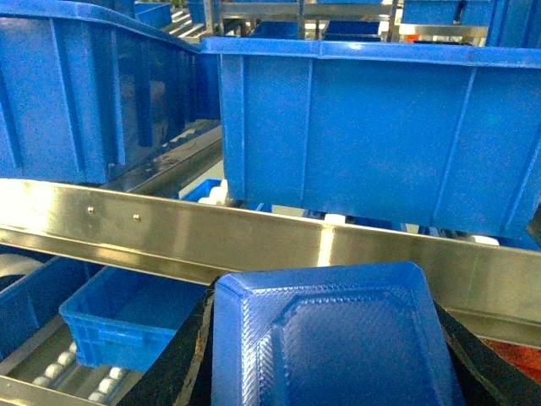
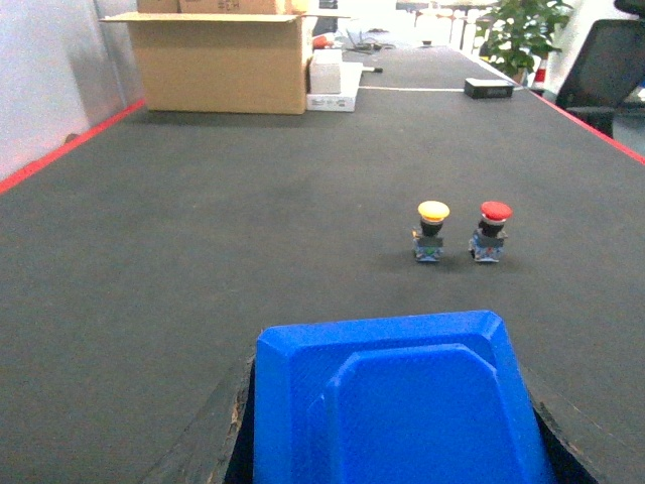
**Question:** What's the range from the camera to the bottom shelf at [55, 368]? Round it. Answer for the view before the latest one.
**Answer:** 79 cm.

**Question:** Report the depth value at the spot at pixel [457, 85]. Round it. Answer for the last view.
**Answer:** 151 cm.

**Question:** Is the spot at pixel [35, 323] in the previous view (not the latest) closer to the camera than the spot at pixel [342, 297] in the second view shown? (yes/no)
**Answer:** No.

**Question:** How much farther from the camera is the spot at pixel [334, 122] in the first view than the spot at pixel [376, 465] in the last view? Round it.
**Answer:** 27 cm.

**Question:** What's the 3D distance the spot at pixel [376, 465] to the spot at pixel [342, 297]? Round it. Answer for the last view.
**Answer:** 44 cm.

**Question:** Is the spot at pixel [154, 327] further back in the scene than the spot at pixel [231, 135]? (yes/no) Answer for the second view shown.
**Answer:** No.

